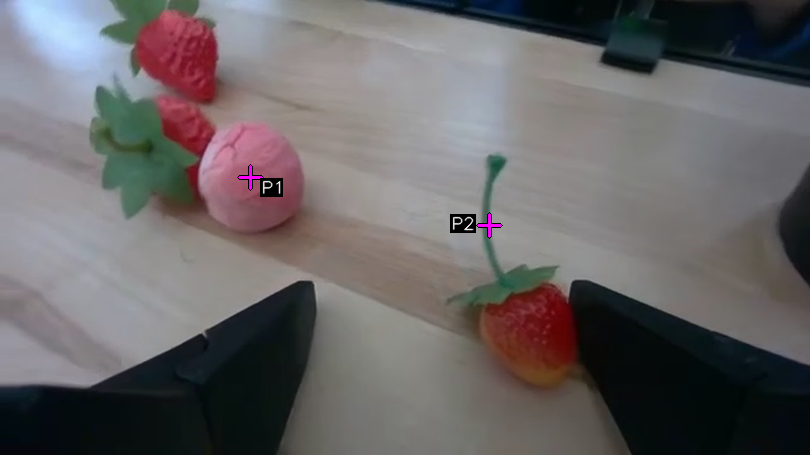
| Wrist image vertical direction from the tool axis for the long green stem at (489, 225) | up |
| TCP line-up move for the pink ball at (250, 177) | left by 6 cm and up by 3 cm |
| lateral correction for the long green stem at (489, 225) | right |
